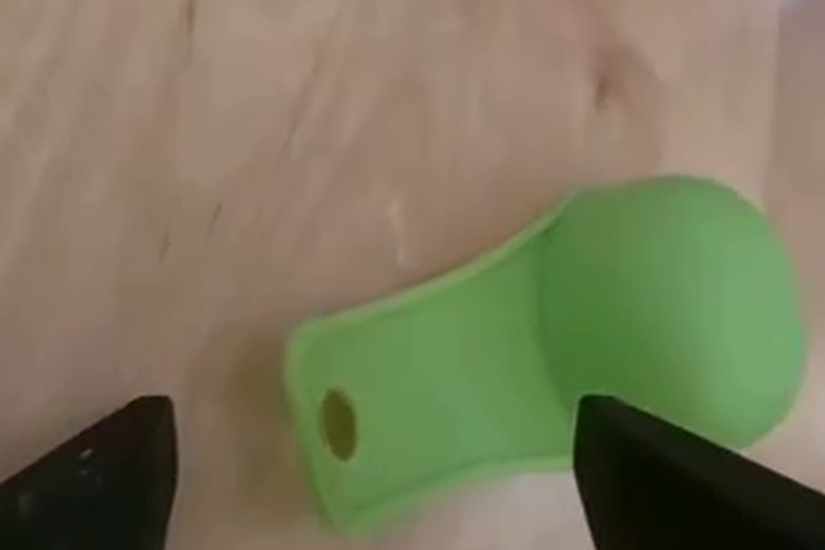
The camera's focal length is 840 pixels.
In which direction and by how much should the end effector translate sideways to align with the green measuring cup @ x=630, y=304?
4.7 cm right.
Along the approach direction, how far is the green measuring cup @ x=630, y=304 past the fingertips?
3.5 cm.
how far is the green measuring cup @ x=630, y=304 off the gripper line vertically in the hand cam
0.7 cm up.
